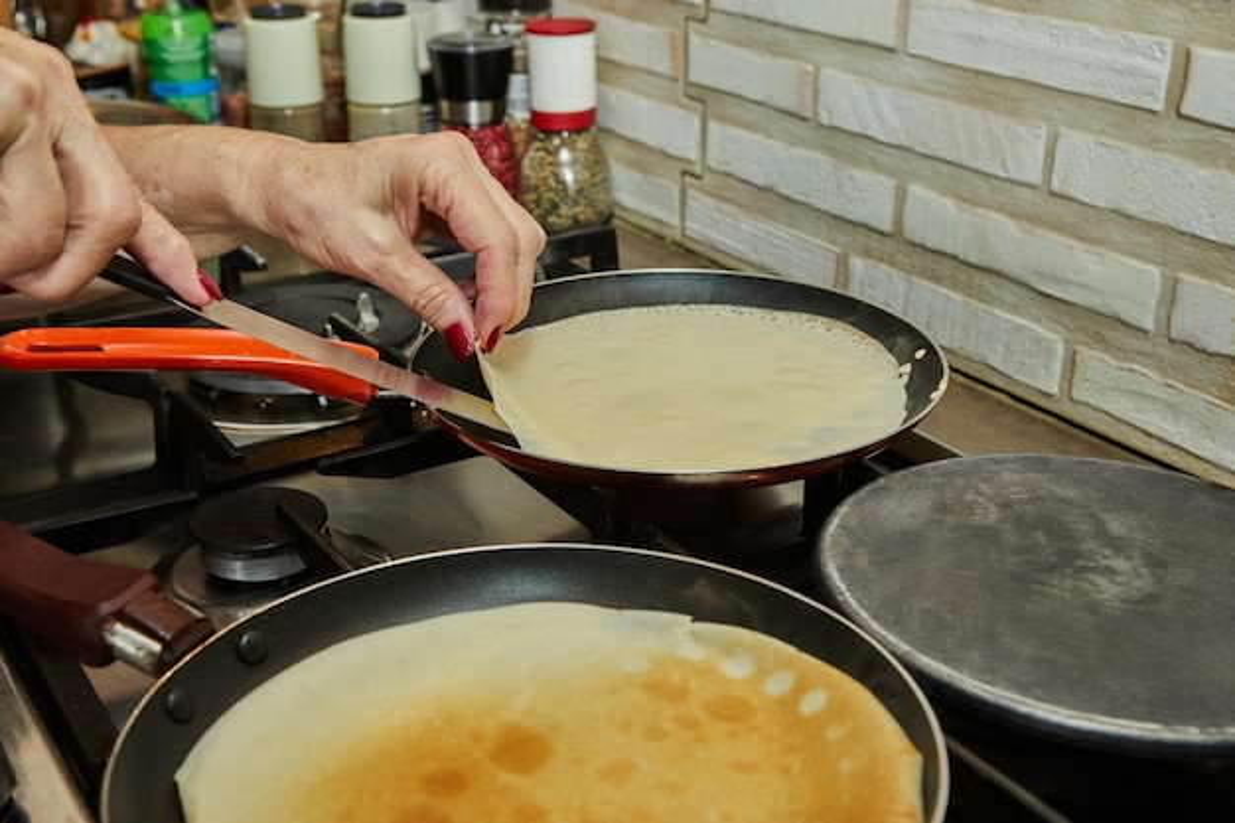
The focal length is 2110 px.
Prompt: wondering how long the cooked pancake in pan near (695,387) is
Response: About 18.6 centimetres.

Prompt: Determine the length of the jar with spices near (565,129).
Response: About 12.2 centimetres.

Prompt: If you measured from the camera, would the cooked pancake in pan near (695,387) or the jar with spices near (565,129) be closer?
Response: The cooked pancake in pan.

